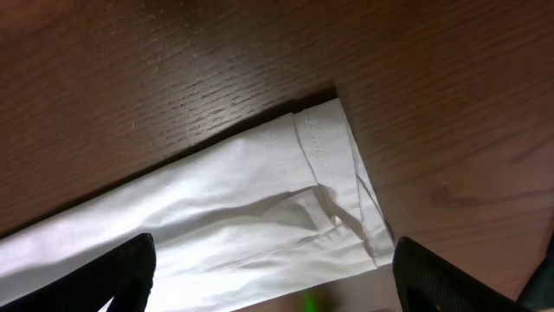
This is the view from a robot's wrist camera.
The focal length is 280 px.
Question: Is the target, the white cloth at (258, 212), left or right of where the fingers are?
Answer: Looks like left.

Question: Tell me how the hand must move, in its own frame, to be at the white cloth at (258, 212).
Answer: Move the gripper 0.012 m to the left, 0.046 m down and 0.088 m forward.

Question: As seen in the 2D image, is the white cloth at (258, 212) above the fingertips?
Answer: Yes.

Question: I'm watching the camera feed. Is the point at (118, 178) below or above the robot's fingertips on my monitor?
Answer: The point at (118, 178) appears above the robot's fingertips in the picture.

